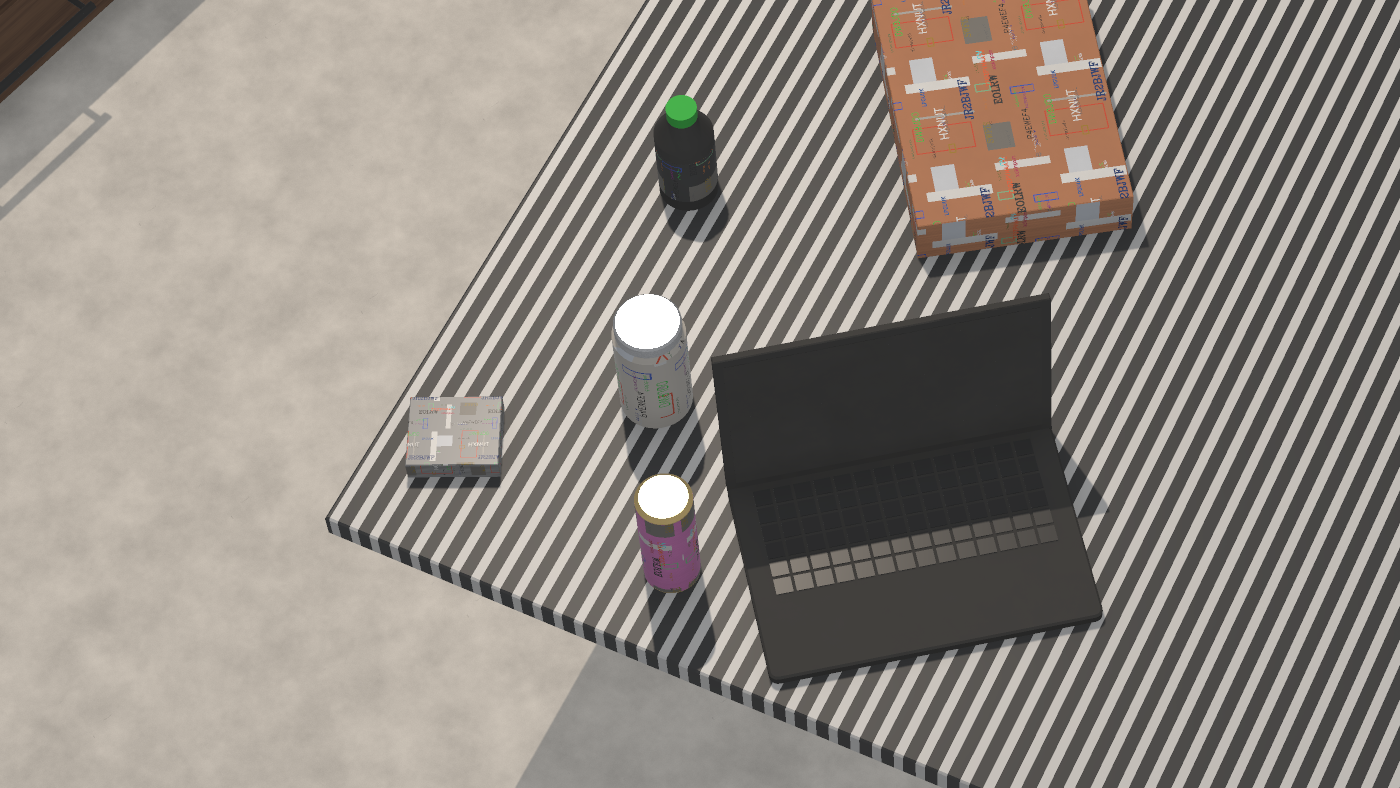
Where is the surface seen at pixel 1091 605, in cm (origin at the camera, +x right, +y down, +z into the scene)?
(35.4, 19.1, 341.6)

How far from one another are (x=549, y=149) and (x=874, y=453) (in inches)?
43.12

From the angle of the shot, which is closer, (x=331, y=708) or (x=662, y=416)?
(x=662, y=416)

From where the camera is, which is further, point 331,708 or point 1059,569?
point 331,708

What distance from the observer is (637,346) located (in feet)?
11.288

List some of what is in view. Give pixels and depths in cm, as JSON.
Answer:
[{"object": "box", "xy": [455, 437], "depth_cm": 353.4}, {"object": "jar", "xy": [652, 361], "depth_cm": 345.2}]

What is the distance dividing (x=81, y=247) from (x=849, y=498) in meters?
1.317

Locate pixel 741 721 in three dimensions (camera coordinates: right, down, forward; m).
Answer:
(0.045, 0.353, 4.066)

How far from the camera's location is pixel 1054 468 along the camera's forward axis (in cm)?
349.4

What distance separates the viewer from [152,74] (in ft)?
14.998

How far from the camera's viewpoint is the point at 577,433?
3.557 metres

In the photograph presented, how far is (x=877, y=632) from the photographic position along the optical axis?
3414 mm

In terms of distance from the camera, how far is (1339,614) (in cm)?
341.1

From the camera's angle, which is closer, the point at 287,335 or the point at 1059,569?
the point at 1059,569

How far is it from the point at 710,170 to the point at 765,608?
466mm

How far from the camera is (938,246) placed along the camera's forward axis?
362.6 cm

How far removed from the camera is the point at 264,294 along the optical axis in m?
4.393

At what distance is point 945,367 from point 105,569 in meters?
1.207
